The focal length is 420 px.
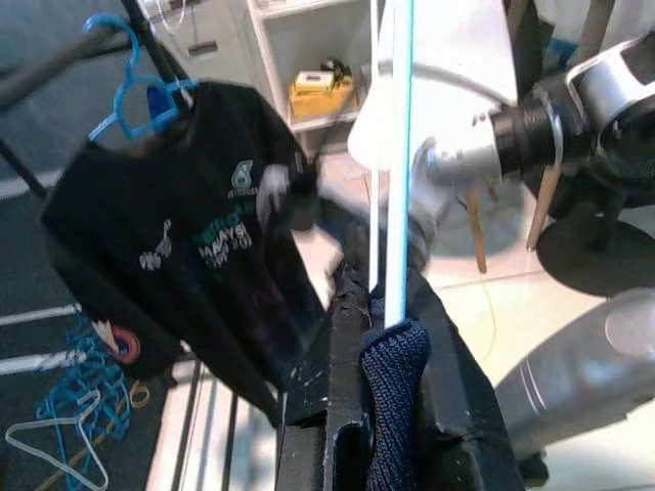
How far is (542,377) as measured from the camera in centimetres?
47.5

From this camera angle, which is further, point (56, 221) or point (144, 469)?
point (144, 469)

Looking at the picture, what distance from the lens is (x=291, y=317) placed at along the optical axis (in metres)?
0.835

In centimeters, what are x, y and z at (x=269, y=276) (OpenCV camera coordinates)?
(-11.0, 5.9, 75.8)

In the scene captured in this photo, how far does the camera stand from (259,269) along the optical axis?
28.91 inches

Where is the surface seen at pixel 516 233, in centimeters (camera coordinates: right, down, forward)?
(58.0, -3.4, 126.9)

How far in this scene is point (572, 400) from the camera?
1.451 feet

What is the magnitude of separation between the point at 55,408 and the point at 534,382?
1117mm

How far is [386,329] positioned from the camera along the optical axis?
69 millimetres

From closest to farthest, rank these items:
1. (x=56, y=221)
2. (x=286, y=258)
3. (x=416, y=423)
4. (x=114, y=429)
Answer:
(x=416, y=423)
(x=56, y=221)
(x=286, y=258)
(x=114, y=429)

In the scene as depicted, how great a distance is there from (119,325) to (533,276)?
1.040 meters

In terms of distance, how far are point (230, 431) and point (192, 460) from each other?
0.330 feet

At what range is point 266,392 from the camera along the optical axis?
2.828 feet

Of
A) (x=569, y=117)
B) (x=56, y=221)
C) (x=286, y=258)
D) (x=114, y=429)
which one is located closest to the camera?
(x=569, y=117)

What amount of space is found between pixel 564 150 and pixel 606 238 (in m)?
0.955

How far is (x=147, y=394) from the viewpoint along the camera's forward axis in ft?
3.396

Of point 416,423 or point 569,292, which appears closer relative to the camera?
point 416,423

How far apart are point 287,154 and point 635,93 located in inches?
18.61

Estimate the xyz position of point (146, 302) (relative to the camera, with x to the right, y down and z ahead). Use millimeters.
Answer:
(-269, 85, 606)

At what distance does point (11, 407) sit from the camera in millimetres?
1058

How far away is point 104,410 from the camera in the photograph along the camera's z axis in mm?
1018

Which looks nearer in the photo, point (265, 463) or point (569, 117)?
point (569, 117)

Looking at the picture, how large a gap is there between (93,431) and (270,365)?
0.511m
